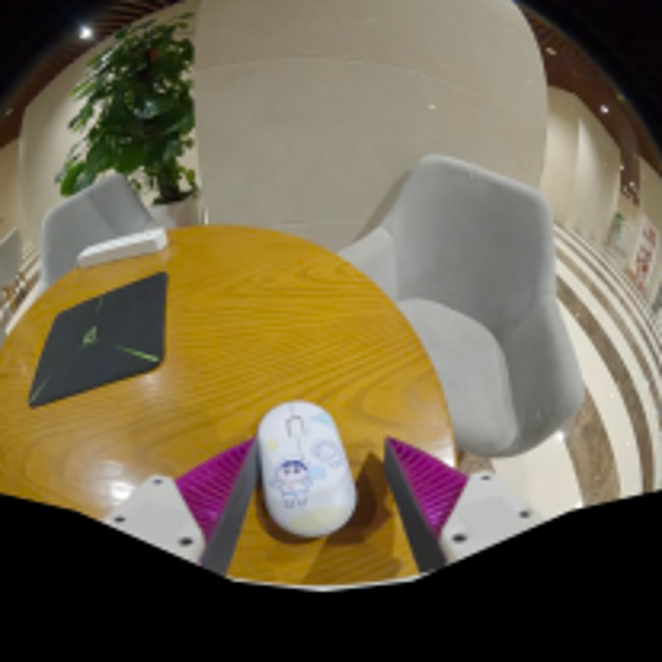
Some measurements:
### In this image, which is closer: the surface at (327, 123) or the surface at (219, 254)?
the surface at (219, 254)

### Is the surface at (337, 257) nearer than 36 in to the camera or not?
yep

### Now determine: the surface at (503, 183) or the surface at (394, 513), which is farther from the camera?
the surface at (503, 183)

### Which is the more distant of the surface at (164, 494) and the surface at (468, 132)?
the surface at (468, 132)

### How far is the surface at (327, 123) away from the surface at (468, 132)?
20.7 in

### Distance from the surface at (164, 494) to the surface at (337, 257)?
14.8 in

